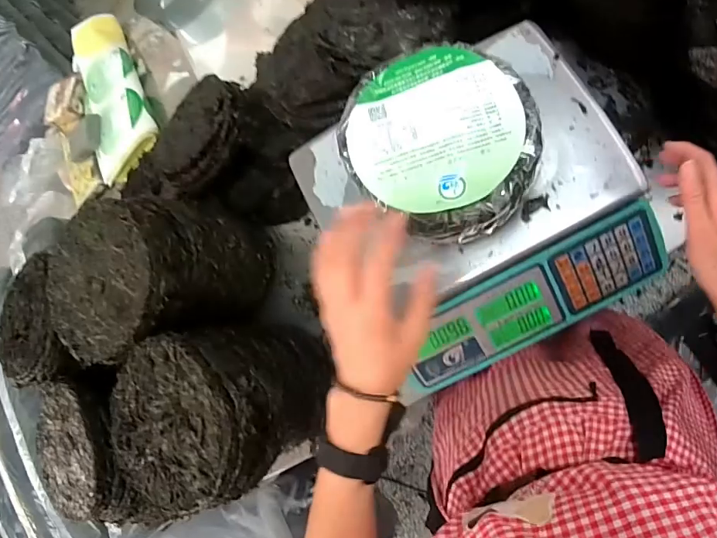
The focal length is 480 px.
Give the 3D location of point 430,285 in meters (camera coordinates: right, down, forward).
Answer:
(0.055, 0.012, 0.364)

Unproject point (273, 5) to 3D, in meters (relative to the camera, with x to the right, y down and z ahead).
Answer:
(-0.355, -1.079, 1.701)

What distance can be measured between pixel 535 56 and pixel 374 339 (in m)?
0.35

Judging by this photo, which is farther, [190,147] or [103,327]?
[190,147]

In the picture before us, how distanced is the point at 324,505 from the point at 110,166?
2.921ft

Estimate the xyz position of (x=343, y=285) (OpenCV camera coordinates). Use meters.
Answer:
(-0.011, 0.012, 0.344)

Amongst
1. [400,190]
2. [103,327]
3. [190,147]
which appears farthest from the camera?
[190,147]

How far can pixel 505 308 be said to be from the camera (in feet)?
1.60

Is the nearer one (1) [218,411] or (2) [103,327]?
(1) [218,411]

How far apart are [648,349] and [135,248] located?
0.63 metres

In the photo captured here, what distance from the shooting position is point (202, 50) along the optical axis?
94.5 centimetres

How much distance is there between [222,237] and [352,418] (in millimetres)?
411

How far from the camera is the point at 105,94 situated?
3.235ft

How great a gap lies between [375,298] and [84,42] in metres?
1.15

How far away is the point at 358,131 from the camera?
1.370 ft

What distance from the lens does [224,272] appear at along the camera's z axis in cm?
67.1

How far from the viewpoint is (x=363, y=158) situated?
0.41 m

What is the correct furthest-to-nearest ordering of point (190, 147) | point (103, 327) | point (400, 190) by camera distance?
point (190, 147), point (103, 327), point (400, 190)

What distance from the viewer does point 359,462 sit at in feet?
1.19

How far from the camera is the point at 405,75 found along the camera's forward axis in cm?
40.9

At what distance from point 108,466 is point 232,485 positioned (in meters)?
0.20

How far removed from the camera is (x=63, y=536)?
0.80 m
